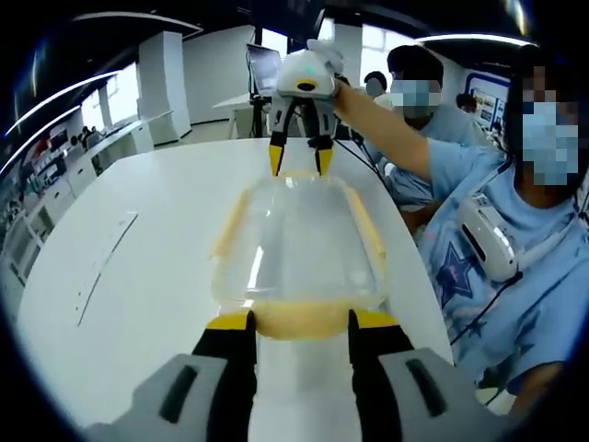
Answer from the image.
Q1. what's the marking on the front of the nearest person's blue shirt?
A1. There's a dark blue star on it.

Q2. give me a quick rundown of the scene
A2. A gripper with yellow tips is at a clear container on a white table, and a second gripper held by a person is at the far side of it. People in face masks are on the right, and the room behind looks like an open office or lab with desks and bright windows.

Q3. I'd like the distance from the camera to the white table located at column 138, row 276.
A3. 22.0 centimetres

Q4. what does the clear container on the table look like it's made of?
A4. It looks like clear plastic.

